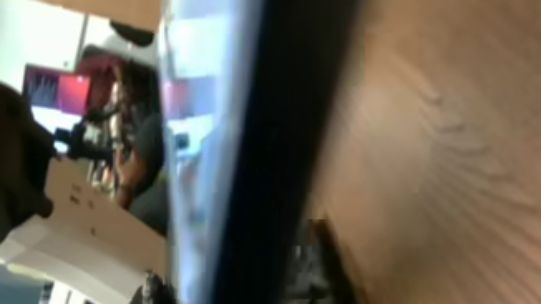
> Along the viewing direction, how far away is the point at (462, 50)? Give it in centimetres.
That's 46.6 centimetres.
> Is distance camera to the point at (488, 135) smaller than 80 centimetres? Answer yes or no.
yes
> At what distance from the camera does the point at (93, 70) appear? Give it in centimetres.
Approximately 354.5 centimetres.
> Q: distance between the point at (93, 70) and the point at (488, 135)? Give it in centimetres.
roughly 344.9 centimetres
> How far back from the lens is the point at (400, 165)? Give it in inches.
Depth: 20.5 inches.
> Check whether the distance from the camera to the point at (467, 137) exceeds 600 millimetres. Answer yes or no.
no
